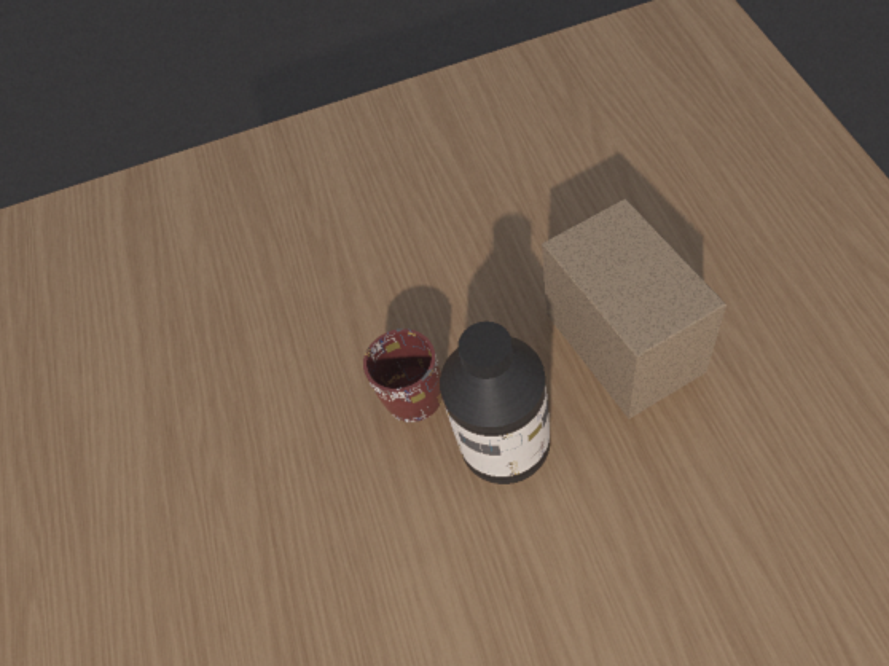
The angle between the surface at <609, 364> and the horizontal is 90 deg.
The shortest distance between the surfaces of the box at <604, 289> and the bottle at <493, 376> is 5 cm.
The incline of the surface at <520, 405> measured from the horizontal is 55 deg.
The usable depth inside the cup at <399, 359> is 4 cm.
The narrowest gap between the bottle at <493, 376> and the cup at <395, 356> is 2 cm.
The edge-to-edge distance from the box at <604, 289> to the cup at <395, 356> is 9 cm.
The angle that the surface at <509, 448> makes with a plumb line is 0 deg.
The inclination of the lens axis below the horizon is 56 deg.
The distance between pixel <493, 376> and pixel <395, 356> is 15 cm.
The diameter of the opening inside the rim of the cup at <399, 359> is 4 cm.
